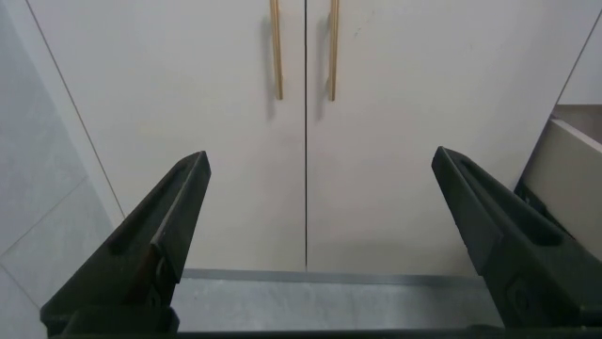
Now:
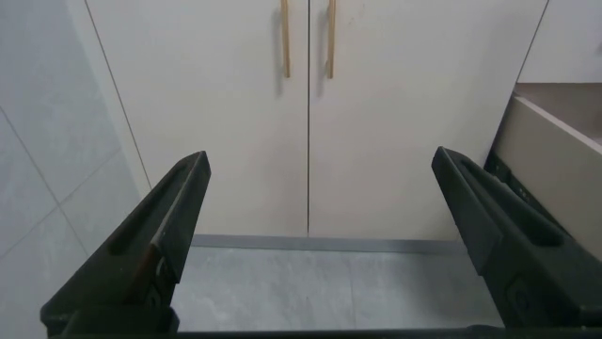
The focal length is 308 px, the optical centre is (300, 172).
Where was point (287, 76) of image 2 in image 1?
[280, 98]
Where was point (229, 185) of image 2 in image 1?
[215, 216]
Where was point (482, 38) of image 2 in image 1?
[517, 52]
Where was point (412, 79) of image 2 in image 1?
[430, 100]
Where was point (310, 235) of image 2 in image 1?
[309, 270]
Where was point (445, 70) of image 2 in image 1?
[470, 89]
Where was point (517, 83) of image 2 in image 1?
[558, 103]
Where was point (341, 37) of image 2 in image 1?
[346, 50]
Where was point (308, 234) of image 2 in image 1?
[307, 268]
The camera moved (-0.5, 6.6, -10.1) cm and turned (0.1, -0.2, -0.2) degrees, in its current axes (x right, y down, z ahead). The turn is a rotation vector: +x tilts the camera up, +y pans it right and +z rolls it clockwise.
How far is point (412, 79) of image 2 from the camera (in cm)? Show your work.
In image 1: (430, 100)
Lens distortion: small
Corrected for the turn = (430, 100) rotated by (-0.1, 0.2, 0.2) degrees = (431, 101)
Disparity in y = 101 − 79 = 22 px
Pixels from centre = 101 − 172 = -71 px
Depth = (focal length × move down − pixels from centre × move ahead) ÷ disparity = (308 × 6.6 − (-71) × (-10.1)) ÷ 22 = (2032.8 − 717.1) ÷ 22 = 1315.7 ÷ 22 = 59.8 cm
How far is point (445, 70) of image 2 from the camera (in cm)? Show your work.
In image 1: (470, 89)
Lens distortion: small
Corrected for the turn = (470, 89) rotated by (-0.1, 0.2, 0.2) degrees = (472, 90)
Disparity in x = 472 − 445 = 27 px
Pixels from centre = 472 − 300 = 172 px
Depth = (focal length × move right − pixels from centre × move ahead) ÷ disparity = (308 × (-0.5) − 172 × (-10.1)) ÷ 27 = (-154 − (-1737.2)) ÷ 27 = 1583.2 ÷ 27 = 58.6 cm
